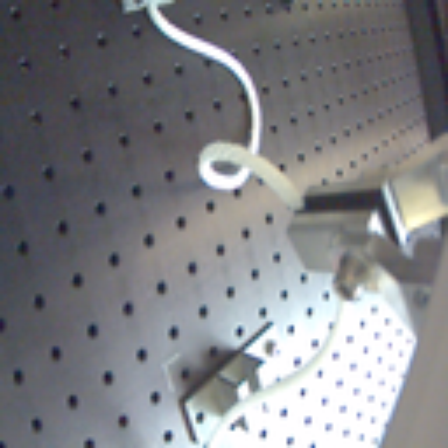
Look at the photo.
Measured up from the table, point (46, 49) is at 0.0 centimeters.
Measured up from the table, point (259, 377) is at 2.8 centimeters.
